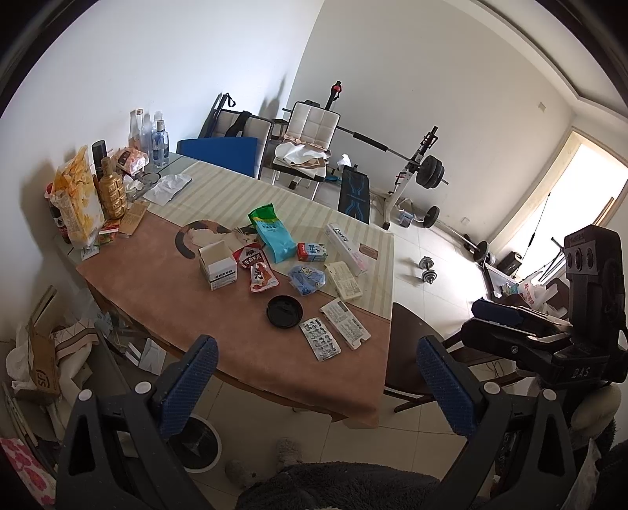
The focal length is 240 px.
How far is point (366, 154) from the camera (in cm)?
232.1
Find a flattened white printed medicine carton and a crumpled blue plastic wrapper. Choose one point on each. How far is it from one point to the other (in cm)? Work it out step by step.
Flattened white printed medicine carton: at (345, 327), depth: about 61.7 cm
Crumpled blue plastic wrapper: at (307, 278), depth: about 65.6 cm
Gap in the image plane: about 16.3 cm
Depth gap = 65.6 - 61.7 = 3.9 cm
Distance = sqrt(gap in the image plane^2 + depth gap^2) = sqrt(16.3^2 + 3.9^2) = 16.8 cm
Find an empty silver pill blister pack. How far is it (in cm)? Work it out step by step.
Location: (320, 339)
Edges: (309, 319), (331, 358)
Size in the image = sqrt((331 - 309)^2 + (358 - 319)^2) = 45 px
True size: about 11.3 cm
Depth = focal length * true size / size in the image = 240 * 11.3 / 45 = 60.3 cm
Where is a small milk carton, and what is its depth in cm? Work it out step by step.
Location: (311, 252)
Edges: (296, 252), (326, 252)
Size in the image = 326 - 296 = 30 px
True size: about 9.3 cm
Depth = focal length * true size / size in the image = 240 * 9.3 / 30 = 74.4 cm
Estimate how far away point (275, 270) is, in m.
0.68
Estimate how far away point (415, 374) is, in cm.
90.3
